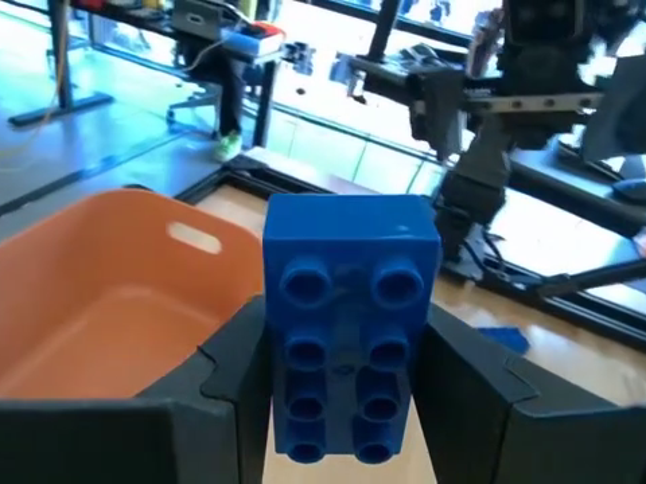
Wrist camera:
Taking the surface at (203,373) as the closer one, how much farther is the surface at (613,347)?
0.563 metres

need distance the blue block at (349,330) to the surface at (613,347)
0.687 metres

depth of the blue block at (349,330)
0.088 metres

